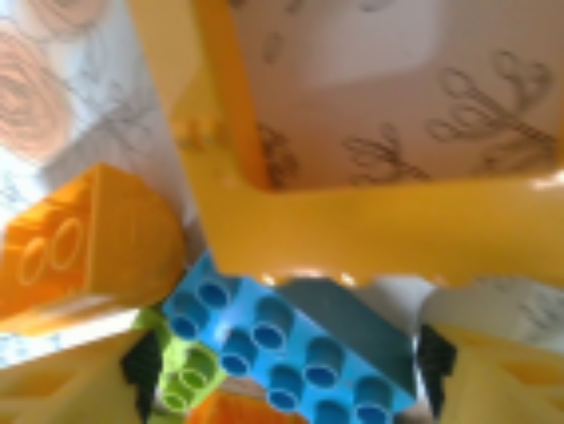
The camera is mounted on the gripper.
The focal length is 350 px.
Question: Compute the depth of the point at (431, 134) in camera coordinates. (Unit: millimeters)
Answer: It's 72 millimetres away.

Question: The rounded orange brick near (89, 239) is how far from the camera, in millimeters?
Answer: It's about 78 millimetres away.

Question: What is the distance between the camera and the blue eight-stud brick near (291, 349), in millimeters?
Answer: I'd estimate 88 millimetres.

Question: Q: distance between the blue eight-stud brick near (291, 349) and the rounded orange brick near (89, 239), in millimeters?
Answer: roughly 56 millimetres

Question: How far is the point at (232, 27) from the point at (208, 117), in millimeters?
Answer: My estimate is 33 millimetres.

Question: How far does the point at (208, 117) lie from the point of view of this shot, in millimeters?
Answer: That's 49 millimetres.

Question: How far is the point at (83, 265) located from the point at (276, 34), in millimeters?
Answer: The distance is about 67 millimetres.

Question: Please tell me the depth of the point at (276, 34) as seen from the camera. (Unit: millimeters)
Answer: I'd estimate 72 millimetres.

